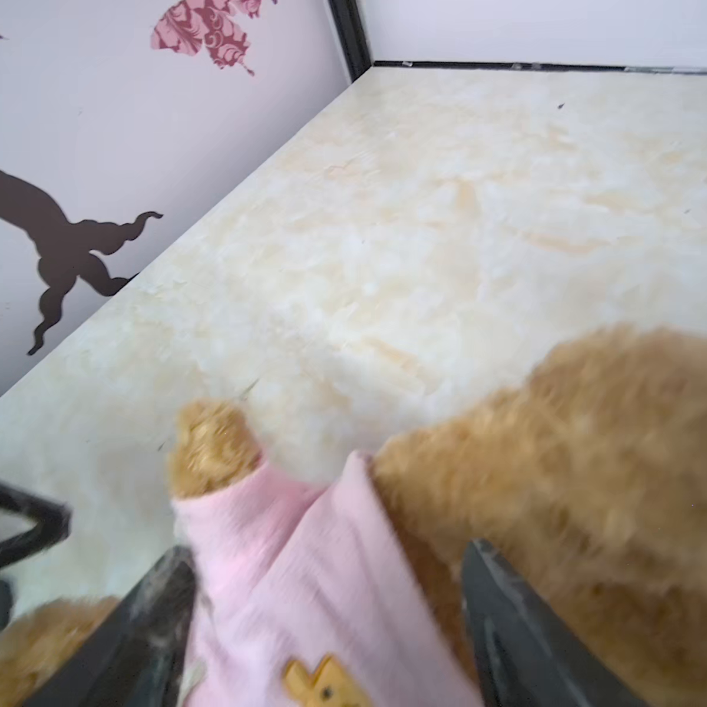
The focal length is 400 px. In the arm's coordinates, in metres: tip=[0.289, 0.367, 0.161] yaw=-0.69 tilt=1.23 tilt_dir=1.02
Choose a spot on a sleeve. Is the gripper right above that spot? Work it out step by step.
Sleeve: at (238, 524)
Spot straight below the gripper: (431, 641)
Gap right in the picture ≈ -0.049 m
Gap up in the picture ≈ 0.025 m
Picture right, in the arm's axes = (cos(yaw), sin(yaw)) = (cos(-0.69), sin(-0.69)) = (0.771, -0.637)
Picture up, in the arm's axes = (-sin(yaw), cos(yaw)) = (0.637, 0.771)
Move = gap right · picture right + gap up · picture up = -0.049 · (0.771, -0.637) + 0.025 · (0.637, 0.771) = (-0.022, 0.050) m
Target = tip + move = (0.289, 0.367) + (-0.022, 0.050) = (0.267, 0.417) m
Distance to move = √((-0.022)² + 0.050²) = 0.055 m
Lined up (within 0.02 m)? 0.055 ≥ 0.02, so no
